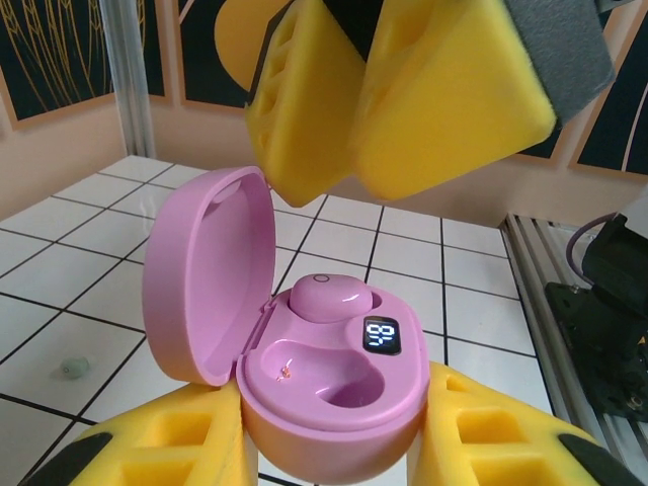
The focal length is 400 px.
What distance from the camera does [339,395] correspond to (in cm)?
8.1

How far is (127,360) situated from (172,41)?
57.6 cm

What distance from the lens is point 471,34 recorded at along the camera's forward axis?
68 millimetres

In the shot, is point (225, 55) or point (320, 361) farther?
point (225, 55)

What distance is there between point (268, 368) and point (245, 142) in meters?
0.736

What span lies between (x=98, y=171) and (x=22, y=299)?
0.371m

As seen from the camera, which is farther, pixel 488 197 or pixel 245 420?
pixel 488 197

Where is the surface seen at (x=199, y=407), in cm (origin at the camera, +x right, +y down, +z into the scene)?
(-2.2, 2.9, 7.0)

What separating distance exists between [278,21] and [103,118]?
716 millimetres

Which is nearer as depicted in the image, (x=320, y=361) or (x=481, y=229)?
(x=320, y=361)

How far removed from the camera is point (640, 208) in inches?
14.47

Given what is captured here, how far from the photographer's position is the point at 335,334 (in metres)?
0.092

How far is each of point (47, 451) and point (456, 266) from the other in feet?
1.617

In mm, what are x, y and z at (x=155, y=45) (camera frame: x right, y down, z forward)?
(-298, -358, 709)

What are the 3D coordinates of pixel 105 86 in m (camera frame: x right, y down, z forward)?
(-0.386, -0.283, 0.708)

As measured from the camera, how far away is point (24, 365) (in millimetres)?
358

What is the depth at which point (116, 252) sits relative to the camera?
1.674 ft

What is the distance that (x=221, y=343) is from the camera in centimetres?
8.6

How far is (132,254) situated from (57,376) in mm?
189

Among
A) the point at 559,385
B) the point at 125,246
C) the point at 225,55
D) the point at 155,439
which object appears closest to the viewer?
the point at 155,439

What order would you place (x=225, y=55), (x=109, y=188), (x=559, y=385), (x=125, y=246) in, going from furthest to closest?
1. (x=225, y=55)
2. (x=109, y=188)
3. (x=125, y=246)
4. (x=559, y=385)

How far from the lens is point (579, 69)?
8.5 centimetres

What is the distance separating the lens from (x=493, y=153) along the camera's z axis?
81mm
